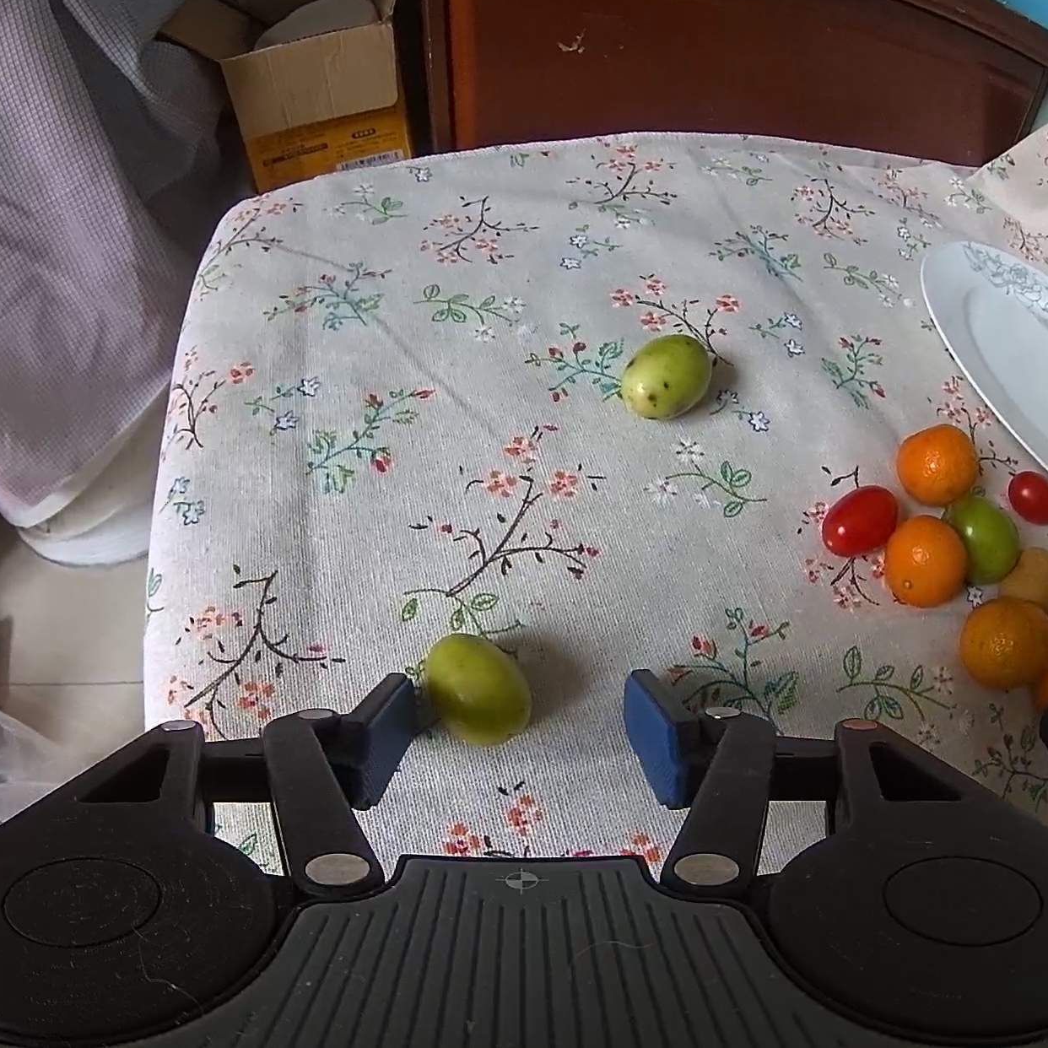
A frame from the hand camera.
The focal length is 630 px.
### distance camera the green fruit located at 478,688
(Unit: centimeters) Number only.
14.9

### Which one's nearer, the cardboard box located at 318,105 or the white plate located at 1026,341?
white plate

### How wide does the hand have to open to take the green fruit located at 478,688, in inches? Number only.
0.9

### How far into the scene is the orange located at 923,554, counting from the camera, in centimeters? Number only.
16.6

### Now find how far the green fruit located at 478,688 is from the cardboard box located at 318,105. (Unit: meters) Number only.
0.421

